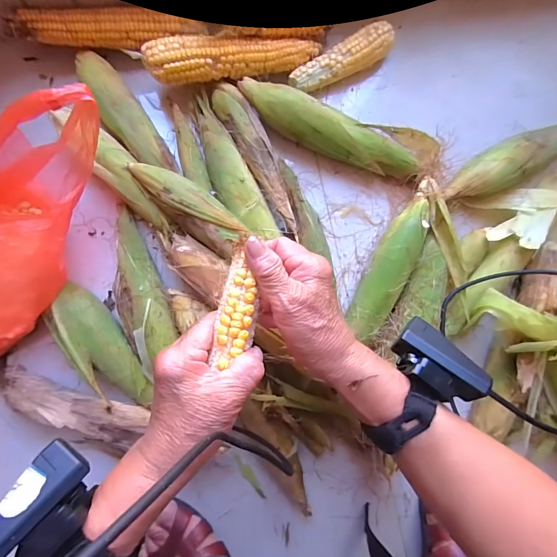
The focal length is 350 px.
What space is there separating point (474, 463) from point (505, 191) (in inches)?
15.11

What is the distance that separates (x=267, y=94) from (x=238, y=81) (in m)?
0.045

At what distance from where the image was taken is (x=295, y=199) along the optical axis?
0.424 m

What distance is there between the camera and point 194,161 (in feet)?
1.357

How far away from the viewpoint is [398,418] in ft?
0.795

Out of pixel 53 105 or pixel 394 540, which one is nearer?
pixel 53 105

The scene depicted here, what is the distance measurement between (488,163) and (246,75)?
12.72 inches

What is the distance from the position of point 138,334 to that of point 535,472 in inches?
14.05

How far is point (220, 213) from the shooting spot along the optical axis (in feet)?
1.197

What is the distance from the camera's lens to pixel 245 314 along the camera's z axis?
26.5 centimetres

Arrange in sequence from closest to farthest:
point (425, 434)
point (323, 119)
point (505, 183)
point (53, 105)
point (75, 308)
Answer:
point (425, 434), point (53, 105), point (75, 308), point (323, 119), point (505, 183)

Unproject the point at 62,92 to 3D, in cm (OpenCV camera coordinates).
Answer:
(-18.0, -15.4, 28.9)

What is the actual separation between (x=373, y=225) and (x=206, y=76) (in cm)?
27.7

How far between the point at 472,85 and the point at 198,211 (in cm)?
43.6

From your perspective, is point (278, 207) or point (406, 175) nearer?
point (278, 207)

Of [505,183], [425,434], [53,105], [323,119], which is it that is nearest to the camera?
[425,434]

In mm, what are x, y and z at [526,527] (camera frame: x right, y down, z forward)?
(147, 148, 207)

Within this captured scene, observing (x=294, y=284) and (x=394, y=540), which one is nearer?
(x=294, y=284)

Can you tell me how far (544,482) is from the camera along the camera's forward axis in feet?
0.730

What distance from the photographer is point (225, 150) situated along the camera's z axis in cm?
40.4

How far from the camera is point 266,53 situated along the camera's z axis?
41.7 cm

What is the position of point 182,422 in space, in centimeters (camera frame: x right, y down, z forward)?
(-6.3, 9.4, 22.8)

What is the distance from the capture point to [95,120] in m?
0.313
